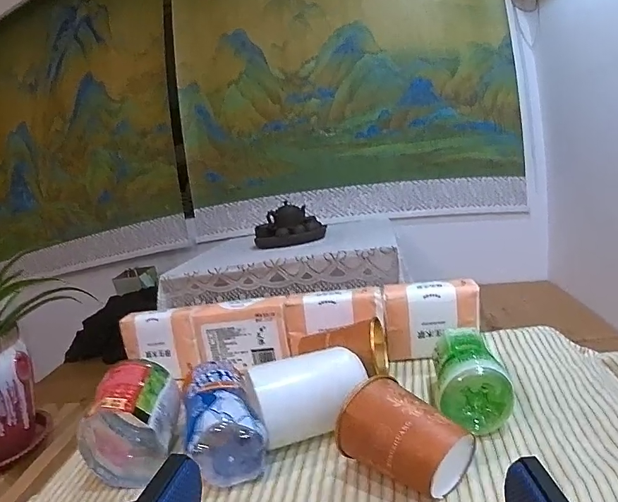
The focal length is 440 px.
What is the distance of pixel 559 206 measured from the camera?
1578 mm

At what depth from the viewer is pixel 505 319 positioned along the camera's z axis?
1.39m

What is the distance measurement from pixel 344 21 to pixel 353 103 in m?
0.39

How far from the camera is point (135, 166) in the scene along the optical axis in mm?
1920

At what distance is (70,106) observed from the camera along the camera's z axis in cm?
190.8

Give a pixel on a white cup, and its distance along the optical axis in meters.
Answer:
(307,395), 0.338 meters

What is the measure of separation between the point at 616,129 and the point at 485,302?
0.84m

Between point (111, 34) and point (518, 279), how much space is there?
226.3 cm

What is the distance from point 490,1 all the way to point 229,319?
1840 mm

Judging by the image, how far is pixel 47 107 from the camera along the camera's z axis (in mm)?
1924

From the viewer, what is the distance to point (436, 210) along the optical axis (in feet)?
5.89

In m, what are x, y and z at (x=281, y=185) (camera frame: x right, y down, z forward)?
(-0.122, -0.287, 1.871)

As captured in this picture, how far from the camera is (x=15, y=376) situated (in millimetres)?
402

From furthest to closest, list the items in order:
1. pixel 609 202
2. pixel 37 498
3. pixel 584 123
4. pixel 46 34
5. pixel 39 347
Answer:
pixel 39 347 → pixel 46 34 → pixel 584 123 → pixel 609 202 → pixel 37 498

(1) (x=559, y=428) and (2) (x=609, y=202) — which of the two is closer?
(1) (x=559, y=428)

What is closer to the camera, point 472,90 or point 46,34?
point 472,90

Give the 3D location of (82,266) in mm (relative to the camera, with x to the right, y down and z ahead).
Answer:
(-1167, 31, 2033)

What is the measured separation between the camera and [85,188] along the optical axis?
1.97 m

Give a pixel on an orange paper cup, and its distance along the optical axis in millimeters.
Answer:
[402,435], 264 millimeters
